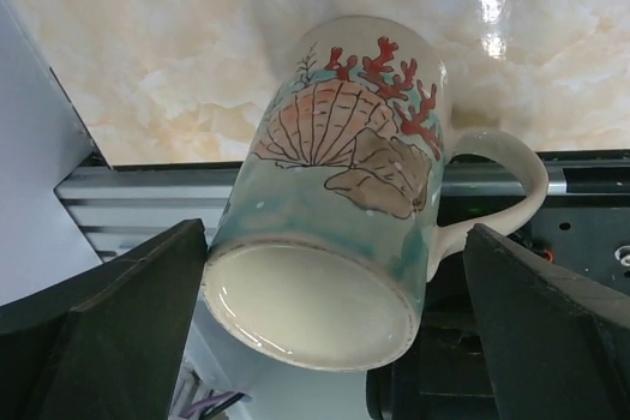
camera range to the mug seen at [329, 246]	5.3 inches
